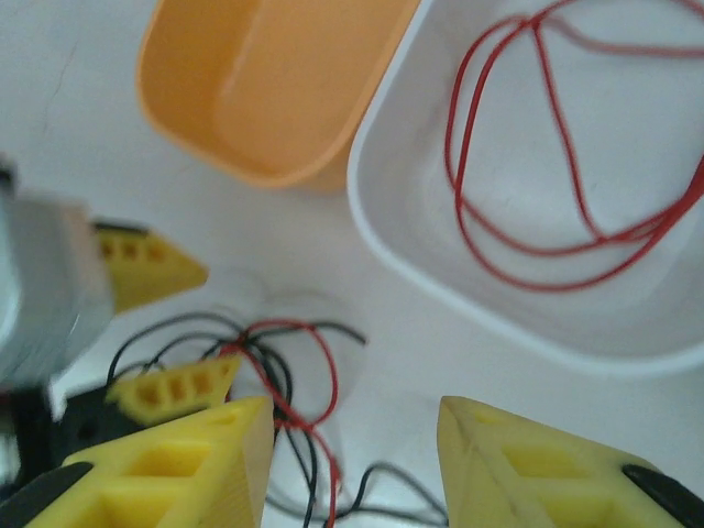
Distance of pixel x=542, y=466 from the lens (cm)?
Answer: Around 7.3 centimeters
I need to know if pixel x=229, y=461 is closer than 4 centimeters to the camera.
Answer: Nope
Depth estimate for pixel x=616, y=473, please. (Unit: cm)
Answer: Around 6.2 centimeters
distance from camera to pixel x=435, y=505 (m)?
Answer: Around 0.235 meters
